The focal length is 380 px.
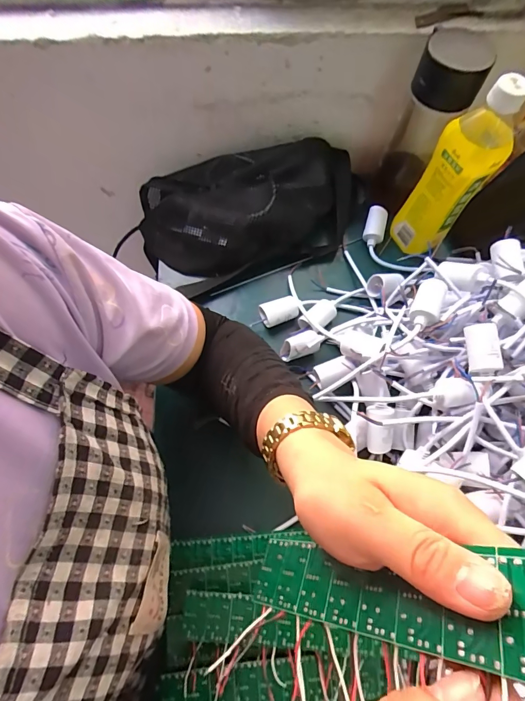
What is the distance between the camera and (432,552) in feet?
0.459

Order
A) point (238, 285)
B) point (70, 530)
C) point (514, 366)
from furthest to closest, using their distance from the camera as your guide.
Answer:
1. point (238, 285)
2. point (514, 366)
3. point (70, 530)

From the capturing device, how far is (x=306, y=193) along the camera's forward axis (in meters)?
0.502

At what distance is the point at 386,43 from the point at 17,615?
58.9 cm

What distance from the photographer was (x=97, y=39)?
410 millimetres

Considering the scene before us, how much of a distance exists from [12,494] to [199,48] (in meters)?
0.467

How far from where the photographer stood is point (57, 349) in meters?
0.228

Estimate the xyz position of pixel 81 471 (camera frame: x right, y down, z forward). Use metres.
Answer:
(-0.108, 0.072, 0.226)

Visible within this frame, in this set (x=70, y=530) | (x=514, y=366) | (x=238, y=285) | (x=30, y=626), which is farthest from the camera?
(x=238, y=285)

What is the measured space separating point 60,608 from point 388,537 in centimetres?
18.7

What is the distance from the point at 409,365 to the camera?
0.388 m

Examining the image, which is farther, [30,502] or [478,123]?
[478,123]

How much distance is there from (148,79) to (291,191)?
0.702 ft

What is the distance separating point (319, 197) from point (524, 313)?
0.920 feet

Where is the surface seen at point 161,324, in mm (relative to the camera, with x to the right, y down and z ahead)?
(-79, -20, 294)

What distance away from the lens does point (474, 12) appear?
423mm

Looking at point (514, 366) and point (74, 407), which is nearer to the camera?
point (74, 407)

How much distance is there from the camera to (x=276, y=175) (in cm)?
49.3

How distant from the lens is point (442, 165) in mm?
408

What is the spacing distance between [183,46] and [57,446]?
1.439 feet

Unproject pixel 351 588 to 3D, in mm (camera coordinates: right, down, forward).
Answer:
(42, 112, 178)

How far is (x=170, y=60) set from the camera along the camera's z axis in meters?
0.427

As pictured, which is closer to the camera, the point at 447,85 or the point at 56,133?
the point at 447,85
